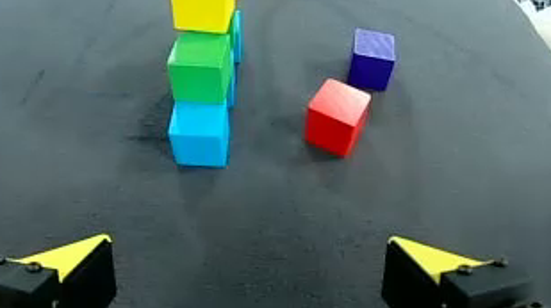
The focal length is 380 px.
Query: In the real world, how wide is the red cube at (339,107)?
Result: 0.033 meters
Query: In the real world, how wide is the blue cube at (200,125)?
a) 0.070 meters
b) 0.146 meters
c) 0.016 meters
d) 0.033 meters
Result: d)
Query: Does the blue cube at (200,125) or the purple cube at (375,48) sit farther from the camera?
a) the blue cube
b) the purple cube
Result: b)
